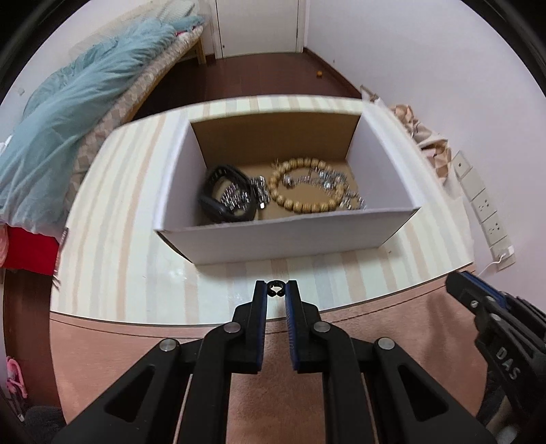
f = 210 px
Q: Where along the depth axis is point (281, 259), counting from the camera?
A: About 18.5 cm
Q: Where along the depth axis is point (282, 187), counting from the camera?
A: About 21.8 cm
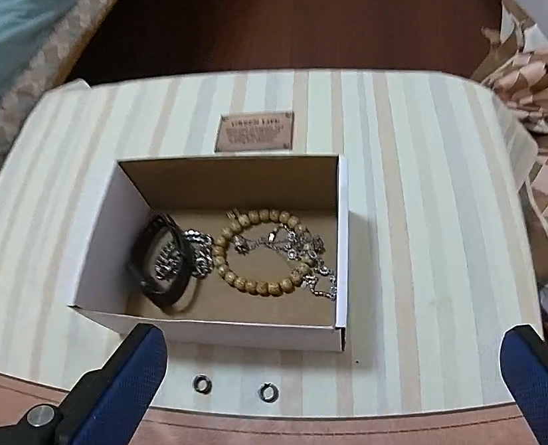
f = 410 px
Q: Where along the depth axis is point (399, 353), counting from the camera?
A: About 27.1 cm
Q: Where along the depth axis is point (149, 83), counting from the camera?
A: About 45.6 cm
